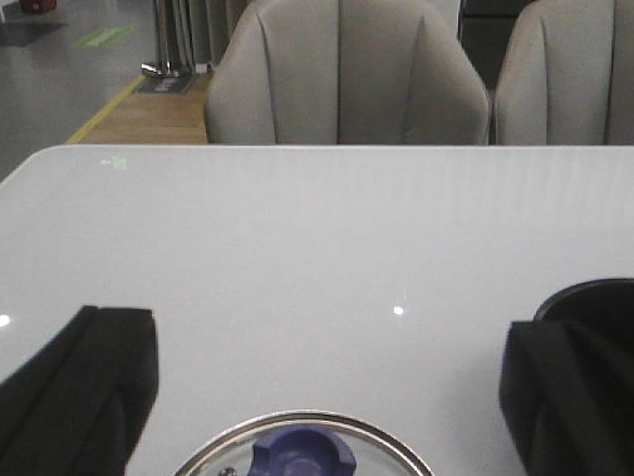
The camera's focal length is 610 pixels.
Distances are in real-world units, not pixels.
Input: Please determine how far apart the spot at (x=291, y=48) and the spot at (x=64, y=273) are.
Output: 0.669 metres
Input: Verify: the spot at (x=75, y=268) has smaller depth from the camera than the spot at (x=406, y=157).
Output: Yes
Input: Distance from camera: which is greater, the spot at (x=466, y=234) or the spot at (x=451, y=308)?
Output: The spot at (x=466, y=234)
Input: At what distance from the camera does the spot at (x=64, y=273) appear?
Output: 0.582 metres
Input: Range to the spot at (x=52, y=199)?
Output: 0.704 metres
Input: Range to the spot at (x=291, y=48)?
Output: 1.103 metres
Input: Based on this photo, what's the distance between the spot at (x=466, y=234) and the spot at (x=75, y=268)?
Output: 0.391 metres
